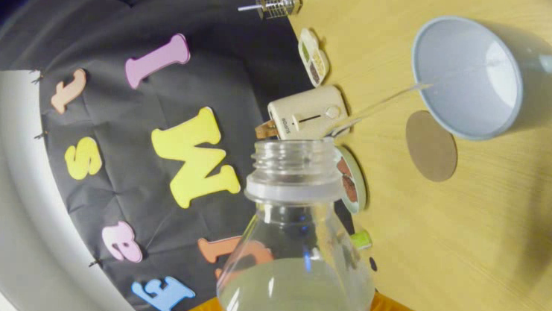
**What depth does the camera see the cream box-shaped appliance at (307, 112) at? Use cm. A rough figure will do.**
It's 48 centimetres away.

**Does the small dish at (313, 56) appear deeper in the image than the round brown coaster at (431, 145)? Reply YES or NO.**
YES

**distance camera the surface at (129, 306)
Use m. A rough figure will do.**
It's 1.04 metres away.

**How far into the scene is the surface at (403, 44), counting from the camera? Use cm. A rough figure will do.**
The surface at (403, 44) sits about 27 centimetres away.

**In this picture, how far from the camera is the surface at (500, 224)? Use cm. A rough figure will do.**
Maybe 16 centimetres.

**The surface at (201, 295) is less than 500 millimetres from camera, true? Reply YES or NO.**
NO

